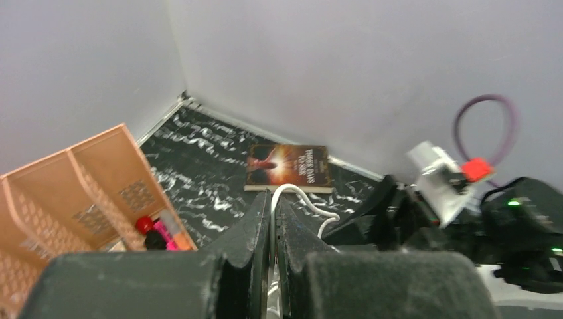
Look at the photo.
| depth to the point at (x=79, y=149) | 0.418 metres |
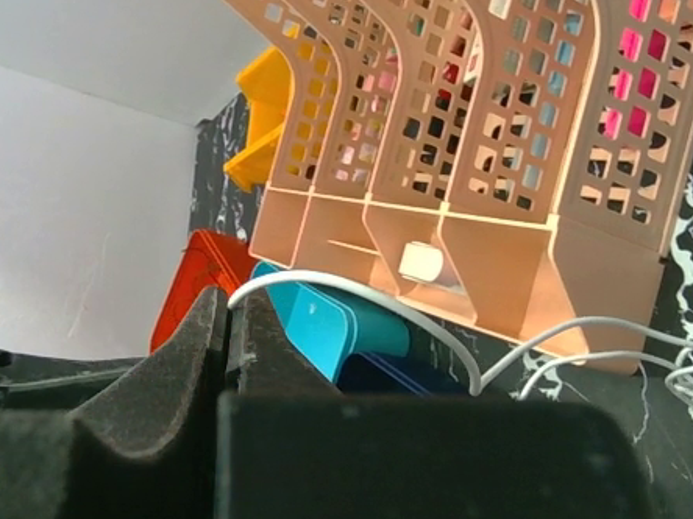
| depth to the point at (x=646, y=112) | 0.366 metres |
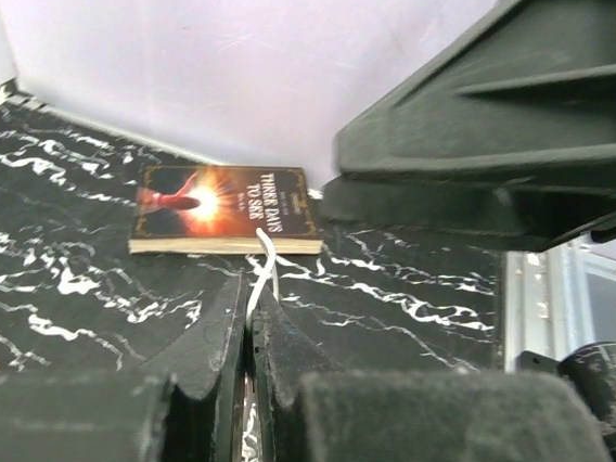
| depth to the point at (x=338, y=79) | 0.538 metres |
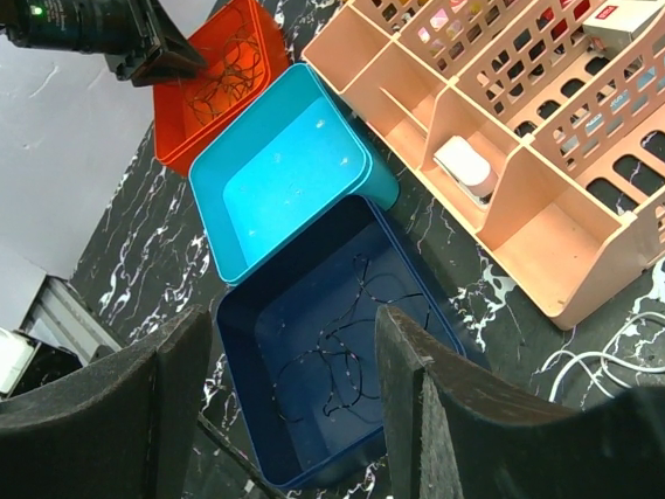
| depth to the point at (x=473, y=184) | 0.357 metres |
